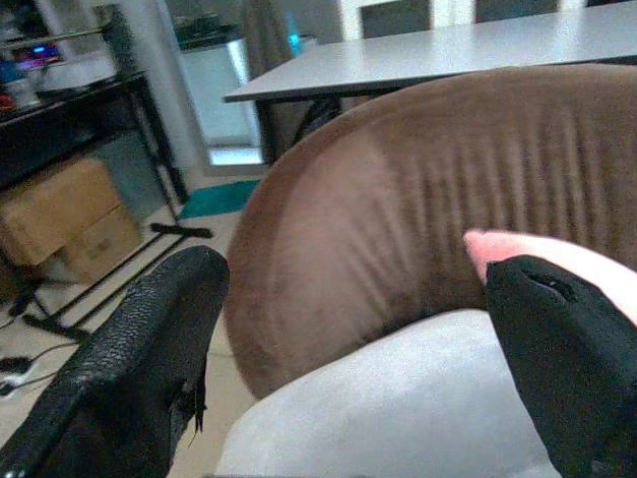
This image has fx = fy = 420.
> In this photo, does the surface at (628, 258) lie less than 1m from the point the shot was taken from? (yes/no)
Yes
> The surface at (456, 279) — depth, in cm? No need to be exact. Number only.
68
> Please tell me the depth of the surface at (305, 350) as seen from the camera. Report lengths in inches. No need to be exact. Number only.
22
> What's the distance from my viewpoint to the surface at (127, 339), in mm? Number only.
63
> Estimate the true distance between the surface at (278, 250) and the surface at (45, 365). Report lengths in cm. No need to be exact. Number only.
117
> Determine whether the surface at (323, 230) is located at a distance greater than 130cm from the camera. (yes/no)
No
